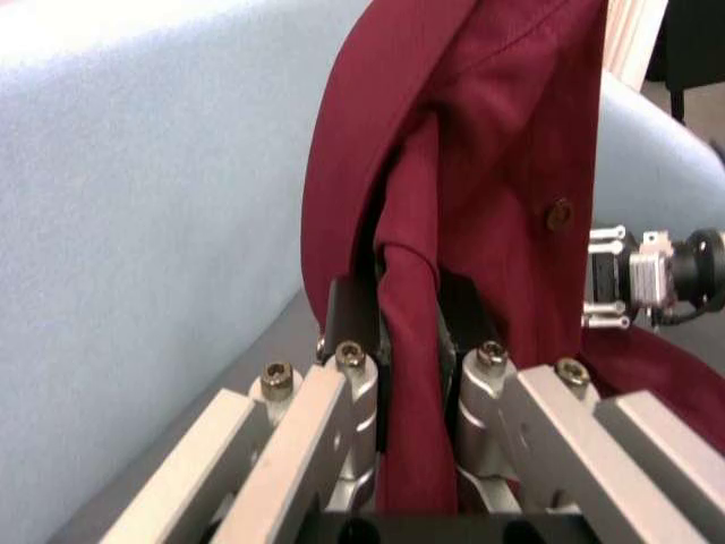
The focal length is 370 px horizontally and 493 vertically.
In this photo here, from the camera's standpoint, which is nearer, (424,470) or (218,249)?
(424,470)

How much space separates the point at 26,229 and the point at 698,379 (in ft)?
2.359

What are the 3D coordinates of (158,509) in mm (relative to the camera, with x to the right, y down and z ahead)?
(-34, 29, 61)

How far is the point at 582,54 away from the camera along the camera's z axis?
12.7 cm

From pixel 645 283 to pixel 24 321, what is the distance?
2.096ft

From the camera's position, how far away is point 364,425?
9.1 cm

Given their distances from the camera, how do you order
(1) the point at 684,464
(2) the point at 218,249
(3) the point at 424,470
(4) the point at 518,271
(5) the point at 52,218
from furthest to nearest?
(2) the point at 218,249 > (5) the point at 52,218 > (4) the point at 518,271 > (3) the point at 424,470 > (1) the point at 684,464

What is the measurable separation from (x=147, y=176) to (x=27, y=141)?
10.8 centimetres

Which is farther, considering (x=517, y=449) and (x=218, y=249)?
(x=218, y=249)

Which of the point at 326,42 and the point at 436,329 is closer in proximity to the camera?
the point at 436,329

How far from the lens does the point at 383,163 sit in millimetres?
119

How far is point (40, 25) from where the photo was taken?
1.032ft

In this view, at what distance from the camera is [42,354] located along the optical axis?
1.241 ft

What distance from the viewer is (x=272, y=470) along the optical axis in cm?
6.5

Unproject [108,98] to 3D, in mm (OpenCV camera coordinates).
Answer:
(-252, -132, 366)

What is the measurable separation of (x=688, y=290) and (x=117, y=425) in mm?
680

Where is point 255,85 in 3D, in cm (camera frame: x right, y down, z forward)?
(-14.0, -19.0, 49.4)

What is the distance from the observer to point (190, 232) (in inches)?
18.79

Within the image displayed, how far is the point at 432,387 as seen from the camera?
9.5 centimetres

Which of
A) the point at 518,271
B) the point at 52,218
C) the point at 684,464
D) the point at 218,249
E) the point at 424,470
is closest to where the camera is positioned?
the point at 684,464

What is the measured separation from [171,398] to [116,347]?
0.110m

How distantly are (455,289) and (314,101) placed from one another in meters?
0.513

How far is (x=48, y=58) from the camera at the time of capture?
32.2 cm
